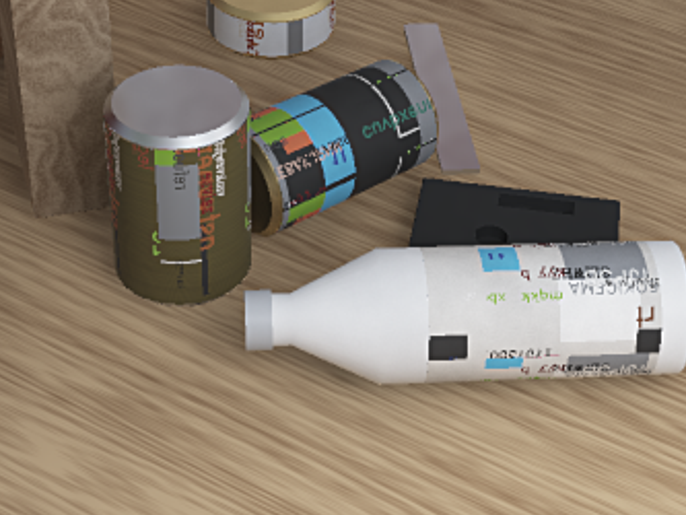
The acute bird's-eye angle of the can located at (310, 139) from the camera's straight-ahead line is 50 deg.
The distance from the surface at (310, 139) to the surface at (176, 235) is 102 mm.
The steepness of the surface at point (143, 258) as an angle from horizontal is 90 deg.
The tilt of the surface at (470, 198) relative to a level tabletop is 0 deg.
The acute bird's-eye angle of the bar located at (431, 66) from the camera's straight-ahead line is 7 deg.
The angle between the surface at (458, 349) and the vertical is 11 deg.
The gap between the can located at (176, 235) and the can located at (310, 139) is 6 mm.
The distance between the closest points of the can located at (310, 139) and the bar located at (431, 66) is 12 mm.
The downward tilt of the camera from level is 39 deg.
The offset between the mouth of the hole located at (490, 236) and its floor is 8 mm.
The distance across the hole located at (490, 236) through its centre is 19 mm.
